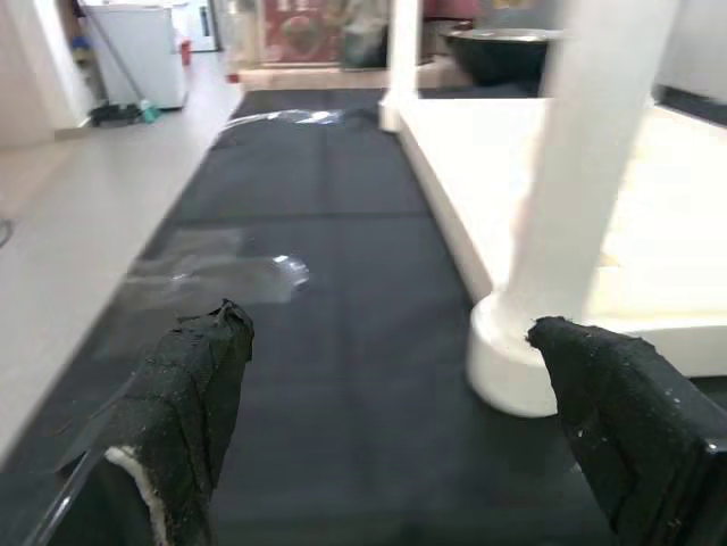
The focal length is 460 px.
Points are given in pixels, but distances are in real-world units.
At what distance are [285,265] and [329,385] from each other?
0.384 feet

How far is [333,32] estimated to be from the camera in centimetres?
104.6

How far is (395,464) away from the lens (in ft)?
0.62

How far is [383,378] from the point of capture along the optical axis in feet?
0.75

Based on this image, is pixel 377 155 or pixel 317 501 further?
pixel 377 155

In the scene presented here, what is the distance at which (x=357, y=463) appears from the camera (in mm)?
189

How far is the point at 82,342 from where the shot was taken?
0.25m

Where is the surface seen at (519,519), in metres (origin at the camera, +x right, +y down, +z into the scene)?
(0.055, 0.090, 0.171)

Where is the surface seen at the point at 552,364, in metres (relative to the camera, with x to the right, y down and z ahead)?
(0.038, 0.019, 0.097)

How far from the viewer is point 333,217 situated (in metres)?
0.38

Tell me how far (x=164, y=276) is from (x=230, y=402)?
0.24 metres

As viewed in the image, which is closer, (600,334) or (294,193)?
(600,334)

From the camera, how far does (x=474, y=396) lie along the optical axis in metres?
0.22

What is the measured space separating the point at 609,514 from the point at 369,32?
1129 mm

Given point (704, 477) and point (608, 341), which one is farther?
point (608, 341)

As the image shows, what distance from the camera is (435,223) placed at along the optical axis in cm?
37.3

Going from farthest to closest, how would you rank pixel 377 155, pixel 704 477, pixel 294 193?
pixel 377 155, pixel 294 193, pixel 704 477

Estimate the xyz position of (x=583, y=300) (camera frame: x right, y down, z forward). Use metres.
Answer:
(0.090, 0.011, 0.196)

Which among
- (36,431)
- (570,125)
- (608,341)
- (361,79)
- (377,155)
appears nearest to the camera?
(608,341)

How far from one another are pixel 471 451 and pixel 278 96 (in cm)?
71.6

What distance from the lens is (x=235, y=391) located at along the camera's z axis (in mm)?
89

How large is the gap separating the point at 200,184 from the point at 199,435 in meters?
0.40

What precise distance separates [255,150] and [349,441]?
1.329ft
